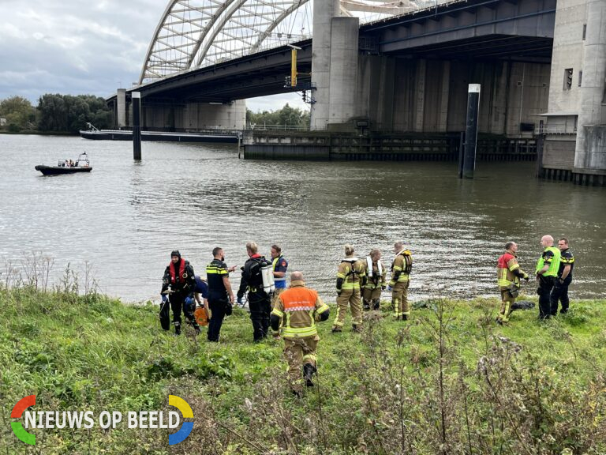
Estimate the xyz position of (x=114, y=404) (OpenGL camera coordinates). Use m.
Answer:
(-2.26, -2.11, -7.38)

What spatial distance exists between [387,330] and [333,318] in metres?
1.92

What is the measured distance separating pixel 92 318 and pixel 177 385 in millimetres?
5390

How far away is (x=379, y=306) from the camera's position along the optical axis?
487 inches

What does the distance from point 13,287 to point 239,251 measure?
864cm

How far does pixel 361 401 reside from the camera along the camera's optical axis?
6.30 m

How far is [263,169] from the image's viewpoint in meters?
56.4

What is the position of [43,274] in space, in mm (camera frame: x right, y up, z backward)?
(-7064, -1276, -16766)

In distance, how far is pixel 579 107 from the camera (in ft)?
135

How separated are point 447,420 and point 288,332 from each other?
3.15 metres

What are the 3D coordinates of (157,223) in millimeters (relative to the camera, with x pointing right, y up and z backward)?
(-6348, 155, -26906)

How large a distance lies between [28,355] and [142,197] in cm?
2838

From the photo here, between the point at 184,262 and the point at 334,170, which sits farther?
the point at 334,170

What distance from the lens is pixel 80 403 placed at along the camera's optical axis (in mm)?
7359

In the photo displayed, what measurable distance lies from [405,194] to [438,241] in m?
15.3

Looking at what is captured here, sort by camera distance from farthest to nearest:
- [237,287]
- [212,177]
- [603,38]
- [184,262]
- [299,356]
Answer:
[212,177] → [603,38] → [237,287] → [184,262] → [299,356]

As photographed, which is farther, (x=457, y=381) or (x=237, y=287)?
(x=237, y=287)

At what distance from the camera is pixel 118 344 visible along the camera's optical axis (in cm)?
962

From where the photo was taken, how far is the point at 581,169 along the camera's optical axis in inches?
1633

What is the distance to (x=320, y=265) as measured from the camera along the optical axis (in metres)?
19.2

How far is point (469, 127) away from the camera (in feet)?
162

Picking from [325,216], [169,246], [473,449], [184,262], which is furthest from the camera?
[325,216]

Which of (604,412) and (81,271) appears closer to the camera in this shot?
(604,412)
